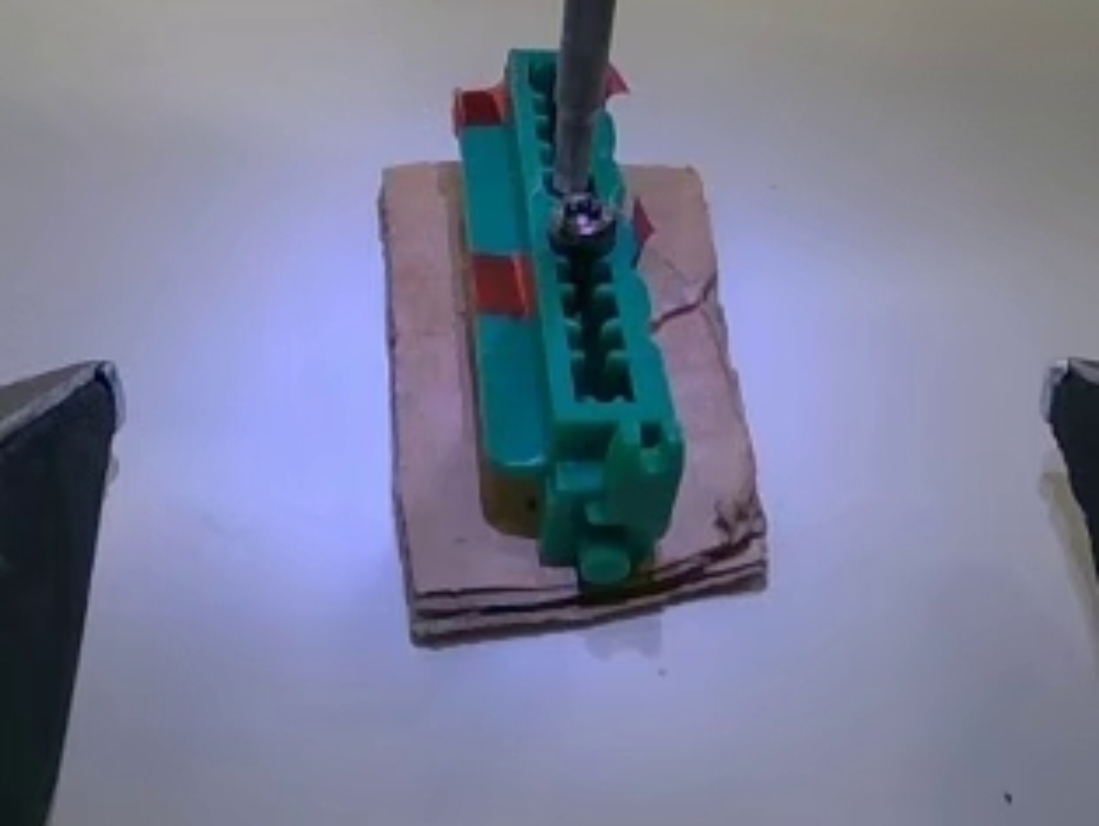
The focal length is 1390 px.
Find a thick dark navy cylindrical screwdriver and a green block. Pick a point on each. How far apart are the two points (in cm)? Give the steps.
Thick dark navy cylindrical screwdriver: pixel (593, 36), depth ≈ 9.6 cm
Green block: pixel (568, 369), depth ≈ 9.1 cm
Gap in the image plane ≈ 2.3 cm
Depth gap = 9.6 − 9.1 = 0.5 cm
Straight-line distance = √(gap in the image plane² + depth gap²) = √(2.3² + 0.5²) = 2.4 cm
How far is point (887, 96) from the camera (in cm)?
14.1
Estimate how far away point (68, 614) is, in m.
0.09
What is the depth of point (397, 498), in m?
0.10
